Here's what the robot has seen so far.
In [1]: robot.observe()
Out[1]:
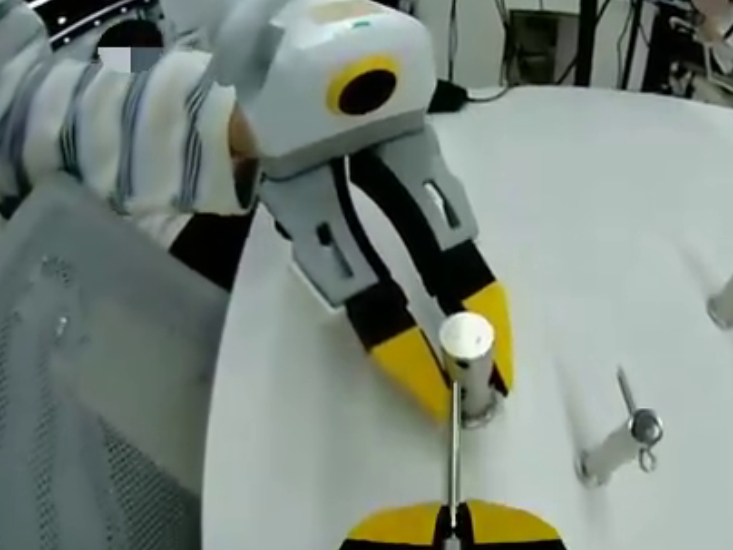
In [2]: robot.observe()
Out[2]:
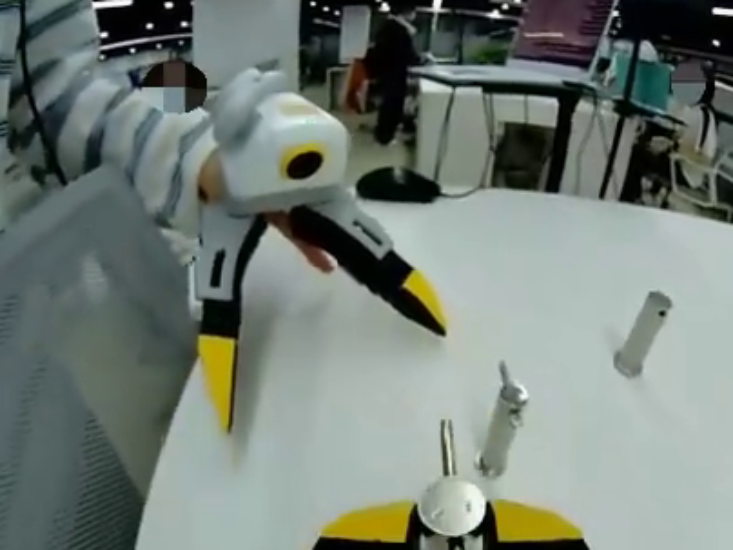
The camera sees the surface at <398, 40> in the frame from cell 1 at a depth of 11 cm.
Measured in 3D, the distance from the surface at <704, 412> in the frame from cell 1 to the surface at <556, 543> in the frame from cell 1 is 15 cm.
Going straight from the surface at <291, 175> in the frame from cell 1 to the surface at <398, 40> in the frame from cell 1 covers 7 cm.
